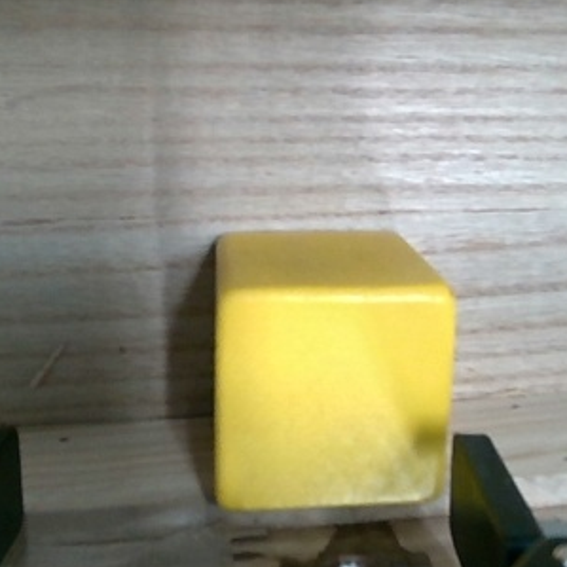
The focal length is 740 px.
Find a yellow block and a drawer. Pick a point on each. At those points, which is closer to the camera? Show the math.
Yellow block: at (334, 368), depth ≈ 15.0 cm
Drawer: at (249, 69), depth ≈ 18.3 cm
Comparison: 15.0 < 18.3
Closer to the camera: yellow block
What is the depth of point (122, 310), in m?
0.190
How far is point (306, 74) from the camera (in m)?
0.185
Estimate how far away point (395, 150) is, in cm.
19.1
